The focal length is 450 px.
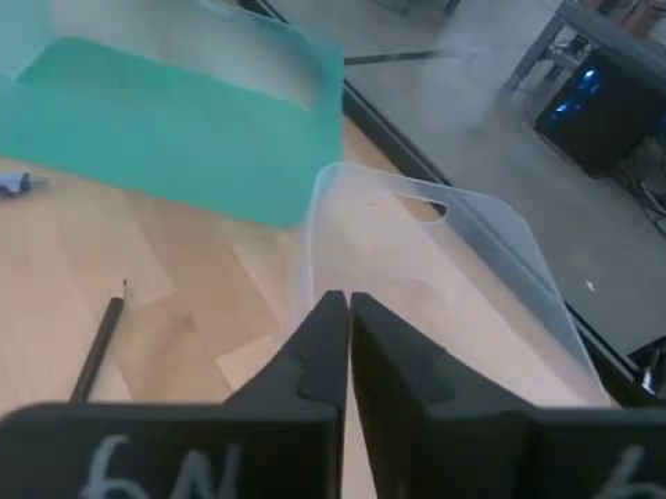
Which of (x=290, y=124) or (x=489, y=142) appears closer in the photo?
(x=290, y=124)

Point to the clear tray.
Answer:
[446,264]

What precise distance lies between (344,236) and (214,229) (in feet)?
0.300

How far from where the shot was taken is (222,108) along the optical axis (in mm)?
399

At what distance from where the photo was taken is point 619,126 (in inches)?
82.77

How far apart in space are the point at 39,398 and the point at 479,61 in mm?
2958

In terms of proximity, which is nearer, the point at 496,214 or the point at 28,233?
the point at 28,233

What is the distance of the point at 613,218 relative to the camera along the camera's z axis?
2101mm

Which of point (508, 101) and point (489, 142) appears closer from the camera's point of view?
point (489, 142)

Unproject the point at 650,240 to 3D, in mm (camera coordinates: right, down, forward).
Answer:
(1400, -40, 2094)

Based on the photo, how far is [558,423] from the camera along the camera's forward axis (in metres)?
0.038

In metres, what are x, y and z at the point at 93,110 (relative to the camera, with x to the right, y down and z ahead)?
(-0.139, -0.081, 0.250)

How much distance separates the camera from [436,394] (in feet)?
0.210

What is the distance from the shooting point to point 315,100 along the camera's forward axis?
1.390ft

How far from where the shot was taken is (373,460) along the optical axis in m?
0.085

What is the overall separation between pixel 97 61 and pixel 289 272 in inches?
10.21

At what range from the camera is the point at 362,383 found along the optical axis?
90 millimetres

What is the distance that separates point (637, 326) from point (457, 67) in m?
1.617

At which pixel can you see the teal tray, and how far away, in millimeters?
[135,117], 254 millimeters
